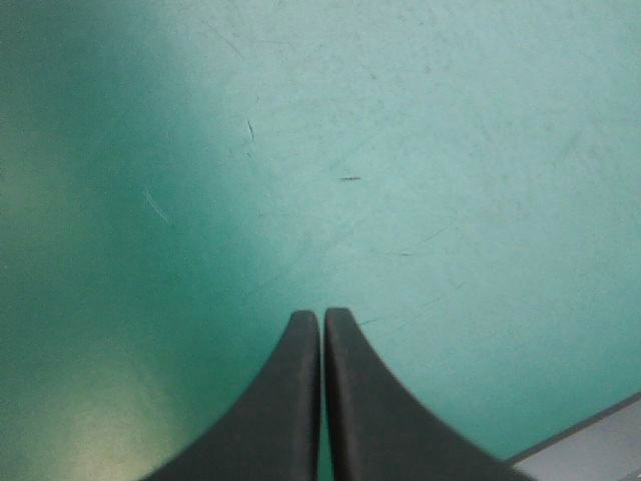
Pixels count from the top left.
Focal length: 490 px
1. Measured from the camera, is the point at (341,317) farther than the point at (444,294)?
a) No b) Yes
a) No
2. Estimate how far from the lens the point at (234,323) is.
a) 8.1 in b) 4.2 in c) 2.2 in
a) 8.1 in
3. I'm checking: the point at (255,256) further than 4.5 in from the camera?
a) Yes b) No
a) Yes
